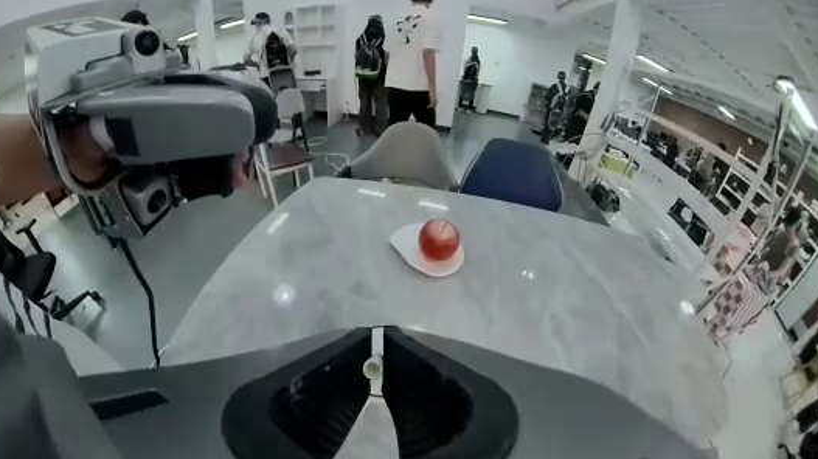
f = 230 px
[request] the apple, width
A: 25 mm B: 76 mm C: 36 mm D: 52 mm
[reply] B
[request] Work out how far the apple is from the camera's viewpoint.
A: 424 mm B: 908 mm
[reply] A
